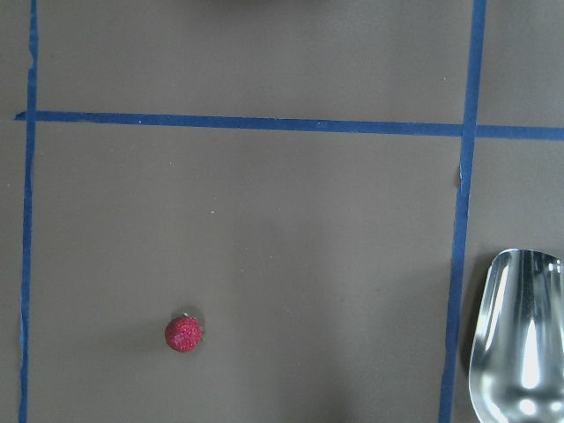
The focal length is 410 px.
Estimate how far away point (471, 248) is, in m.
0.34
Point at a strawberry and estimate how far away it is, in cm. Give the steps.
Pixel: (182, 332)
Edges: (170, 346), (196, 320)
Size in the image = √((196 - 170)² + (346 - 320)²) = 37 px
Physical size ≈ 3.1 cm
Depth = focal length × physical size / size in the image = 410 × 3.1 / 37 = 34.4 cm
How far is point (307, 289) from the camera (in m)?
0.36
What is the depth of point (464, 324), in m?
0.34
